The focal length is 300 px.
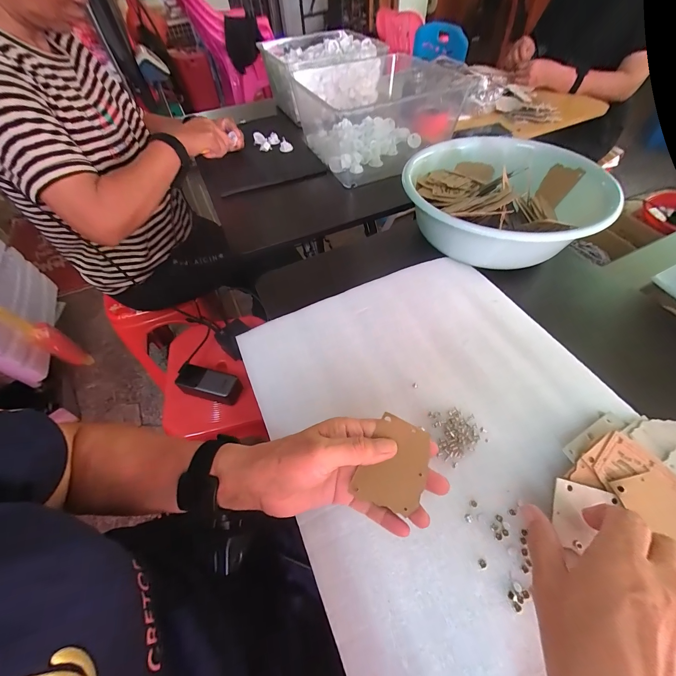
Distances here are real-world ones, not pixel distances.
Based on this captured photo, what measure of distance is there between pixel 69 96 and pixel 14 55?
7.7cm

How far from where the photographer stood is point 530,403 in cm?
33.1

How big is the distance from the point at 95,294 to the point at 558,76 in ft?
7.261

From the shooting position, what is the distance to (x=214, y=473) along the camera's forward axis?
0.251 meters

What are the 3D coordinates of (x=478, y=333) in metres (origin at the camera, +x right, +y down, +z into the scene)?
(0.186, -0.006, 0.395)

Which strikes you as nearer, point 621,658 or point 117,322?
point 621,658

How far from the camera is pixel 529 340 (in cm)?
38.5

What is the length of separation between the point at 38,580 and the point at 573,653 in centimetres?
28.9

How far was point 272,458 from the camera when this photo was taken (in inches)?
9.13

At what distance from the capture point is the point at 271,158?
0.763 meters

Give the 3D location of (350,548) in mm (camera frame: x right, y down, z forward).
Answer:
(11, 190, 268)

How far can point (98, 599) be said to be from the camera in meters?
0.178

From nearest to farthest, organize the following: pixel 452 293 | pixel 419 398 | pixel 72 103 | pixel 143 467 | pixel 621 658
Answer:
pixel 621 658
pixel 143 467
pixel 419 398
pixel 452 293
pixel 72 103

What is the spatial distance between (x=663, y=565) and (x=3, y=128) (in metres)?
0.901

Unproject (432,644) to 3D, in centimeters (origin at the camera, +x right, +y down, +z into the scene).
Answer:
(7.3, 23.6, 22.9)

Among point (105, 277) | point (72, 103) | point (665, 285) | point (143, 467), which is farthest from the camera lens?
point (105, 277)

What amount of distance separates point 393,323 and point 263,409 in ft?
0.650

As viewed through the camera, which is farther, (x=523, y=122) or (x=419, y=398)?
(x=523, y=122)

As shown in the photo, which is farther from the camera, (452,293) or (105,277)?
(105,277)

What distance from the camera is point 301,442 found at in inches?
9.29

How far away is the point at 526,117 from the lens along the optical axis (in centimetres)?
88.9

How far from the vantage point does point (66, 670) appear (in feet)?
0.489

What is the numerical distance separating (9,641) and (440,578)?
10.69 inches
